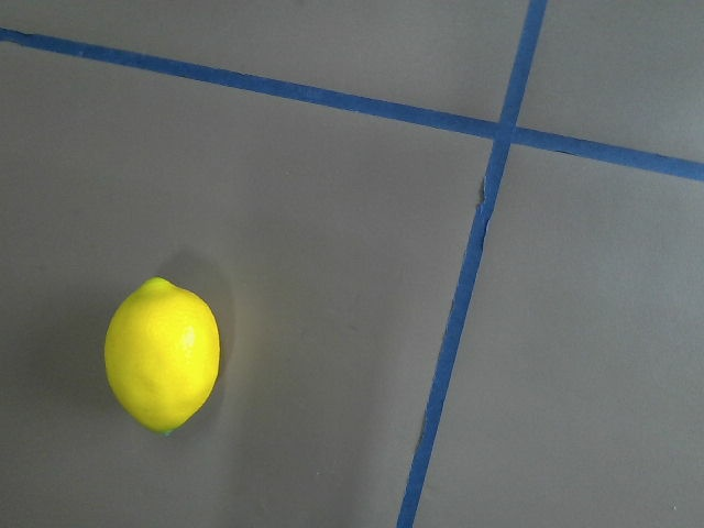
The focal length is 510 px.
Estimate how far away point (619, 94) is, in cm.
29.6
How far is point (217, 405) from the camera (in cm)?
34.2
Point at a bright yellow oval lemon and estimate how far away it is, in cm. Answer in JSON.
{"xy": [162, 340], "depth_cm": 28.6}
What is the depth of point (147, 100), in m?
0.340
